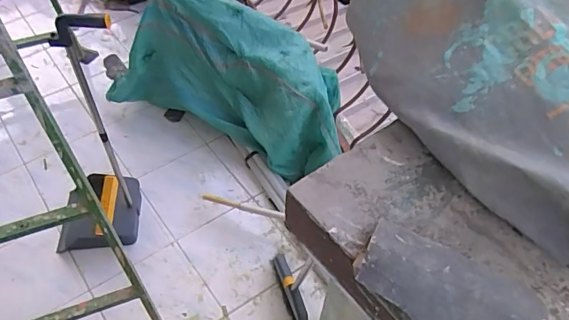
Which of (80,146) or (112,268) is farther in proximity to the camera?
(80,146)

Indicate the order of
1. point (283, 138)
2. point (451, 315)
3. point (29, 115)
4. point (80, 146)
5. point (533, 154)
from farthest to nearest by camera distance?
point (29, 115), point (80, 146), point (283, 138), point (533, 154), point (451, 315)

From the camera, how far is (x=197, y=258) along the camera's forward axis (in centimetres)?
139.3

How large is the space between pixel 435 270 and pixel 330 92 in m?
1.232

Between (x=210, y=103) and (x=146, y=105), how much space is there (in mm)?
295

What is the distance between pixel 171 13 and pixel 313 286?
3.505 ft

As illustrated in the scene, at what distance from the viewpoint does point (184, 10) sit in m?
1.638

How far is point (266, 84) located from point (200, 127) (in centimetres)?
35.4

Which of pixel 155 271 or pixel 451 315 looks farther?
pixel 155 271

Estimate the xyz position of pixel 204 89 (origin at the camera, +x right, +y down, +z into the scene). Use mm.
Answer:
(-296, -254, 1667)

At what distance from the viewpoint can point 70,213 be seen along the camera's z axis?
3.058ft

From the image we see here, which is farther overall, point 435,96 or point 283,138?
point 283,138

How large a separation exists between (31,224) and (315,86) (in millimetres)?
903

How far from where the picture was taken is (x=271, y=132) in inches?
60.86

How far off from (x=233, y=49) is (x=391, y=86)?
1180mm

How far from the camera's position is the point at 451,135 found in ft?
1.478

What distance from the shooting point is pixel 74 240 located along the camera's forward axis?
136.1cm

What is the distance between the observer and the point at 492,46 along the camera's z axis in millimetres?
481

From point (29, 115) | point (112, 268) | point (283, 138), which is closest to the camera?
point (112, 268)

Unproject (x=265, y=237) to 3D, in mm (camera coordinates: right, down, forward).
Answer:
(-67, 255, 1471)

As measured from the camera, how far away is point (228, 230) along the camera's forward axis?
1.472 metres

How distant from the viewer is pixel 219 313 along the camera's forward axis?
1282 millimetres

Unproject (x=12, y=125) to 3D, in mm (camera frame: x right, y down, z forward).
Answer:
(-1254, -162, 2002)
